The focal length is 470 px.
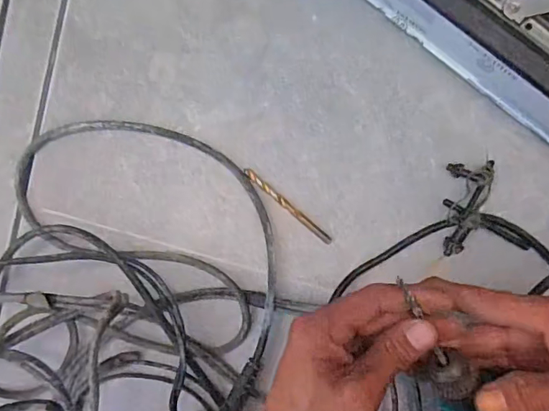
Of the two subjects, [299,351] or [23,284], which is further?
[23,284]

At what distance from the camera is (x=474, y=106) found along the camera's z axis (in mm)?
374

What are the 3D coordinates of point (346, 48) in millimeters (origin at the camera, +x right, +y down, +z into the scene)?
(60, -131, 388)

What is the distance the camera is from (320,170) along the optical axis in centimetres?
39.7

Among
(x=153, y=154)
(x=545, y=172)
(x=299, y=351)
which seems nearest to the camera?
(x=299, y=351)

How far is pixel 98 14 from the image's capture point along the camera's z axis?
1.403 ft

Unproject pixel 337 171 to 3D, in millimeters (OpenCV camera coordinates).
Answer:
(54, -29, 396)

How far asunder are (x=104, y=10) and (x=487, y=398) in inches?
16.89

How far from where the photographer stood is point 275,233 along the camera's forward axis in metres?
0.400

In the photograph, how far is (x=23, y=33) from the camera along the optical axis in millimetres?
438

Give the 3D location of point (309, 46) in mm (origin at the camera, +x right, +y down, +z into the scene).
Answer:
(30, -135, 394)

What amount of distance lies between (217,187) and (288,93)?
0.103m

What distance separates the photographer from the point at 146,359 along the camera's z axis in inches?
16.38

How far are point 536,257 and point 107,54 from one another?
40.6 centimetres

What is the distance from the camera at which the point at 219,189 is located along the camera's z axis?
41.5cm

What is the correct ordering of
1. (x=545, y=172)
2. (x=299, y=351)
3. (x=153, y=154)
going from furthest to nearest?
(x=153, y=154), (x=545, y=172), (x=299, y=351)

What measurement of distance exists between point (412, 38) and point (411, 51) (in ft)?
0.033

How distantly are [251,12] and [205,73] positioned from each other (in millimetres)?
65

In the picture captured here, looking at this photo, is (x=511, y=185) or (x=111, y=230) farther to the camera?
(x=111, y=230)

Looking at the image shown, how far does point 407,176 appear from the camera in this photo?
0.386 meters

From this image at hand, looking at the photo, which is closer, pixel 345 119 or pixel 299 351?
pixel 299 351

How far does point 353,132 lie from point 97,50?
0.243 metres

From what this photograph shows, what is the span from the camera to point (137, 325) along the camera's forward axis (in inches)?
16.71
